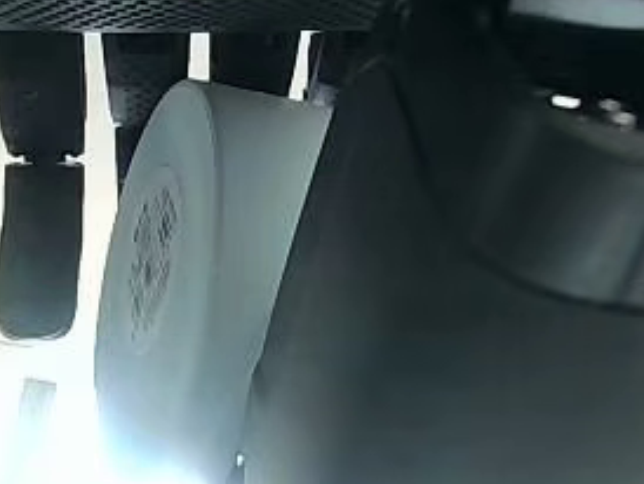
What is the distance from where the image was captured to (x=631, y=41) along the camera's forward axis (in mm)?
66

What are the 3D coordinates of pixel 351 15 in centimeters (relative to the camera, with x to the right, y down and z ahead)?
(0.4, -2.9, 9.0)

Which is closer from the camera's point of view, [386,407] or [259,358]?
[386,407]

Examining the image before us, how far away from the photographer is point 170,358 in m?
0.10

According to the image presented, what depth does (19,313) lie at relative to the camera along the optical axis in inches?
5.55

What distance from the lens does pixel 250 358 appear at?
0.10 m

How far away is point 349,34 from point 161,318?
5.0cm

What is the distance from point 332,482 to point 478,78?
4.4cm

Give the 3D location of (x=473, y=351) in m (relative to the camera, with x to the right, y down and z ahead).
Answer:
(0.013, 0.010, 0.069)

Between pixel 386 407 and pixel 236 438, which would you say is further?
pixel 236 438

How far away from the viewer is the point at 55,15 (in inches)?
3.66

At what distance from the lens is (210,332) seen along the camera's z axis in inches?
3.77

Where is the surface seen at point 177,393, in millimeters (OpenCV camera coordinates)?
(-20, 21, 100)

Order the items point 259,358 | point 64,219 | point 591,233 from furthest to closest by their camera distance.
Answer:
point 64,219 > point 259,358 > point 591,233

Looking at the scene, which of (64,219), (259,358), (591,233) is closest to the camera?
(591,233)

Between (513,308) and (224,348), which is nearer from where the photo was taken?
(513,308)

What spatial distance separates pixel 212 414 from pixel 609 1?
0.07 metres

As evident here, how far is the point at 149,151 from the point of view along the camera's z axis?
11.9 centimetres

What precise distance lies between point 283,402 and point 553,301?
33 millimetres

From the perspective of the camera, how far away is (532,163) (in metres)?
0.06

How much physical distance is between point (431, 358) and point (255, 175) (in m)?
0.04

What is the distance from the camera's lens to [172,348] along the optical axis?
0.10m

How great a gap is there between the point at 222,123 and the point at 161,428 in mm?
44
